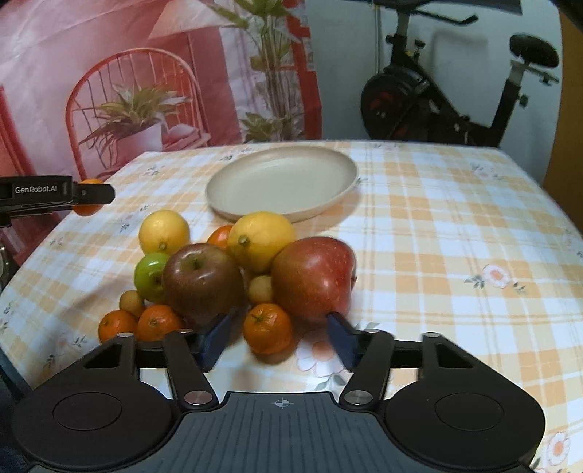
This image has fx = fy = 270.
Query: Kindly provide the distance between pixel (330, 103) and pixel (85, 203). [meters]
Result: Around 1.443 meters, point to point.
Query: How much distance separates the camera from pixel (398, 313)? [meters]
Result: 0.190 meters or so.
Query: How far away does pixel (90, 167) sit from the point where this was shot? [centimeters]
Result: Depth: 59.2 centimeters.
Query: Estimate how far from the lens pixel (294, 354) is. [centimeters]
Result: I'd say 18.3 centimeters.
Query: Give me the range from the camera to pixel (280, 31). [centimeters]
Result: 71.7 centimeters.
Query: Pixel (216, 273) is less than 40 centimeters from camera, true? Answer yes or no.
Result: Yes.
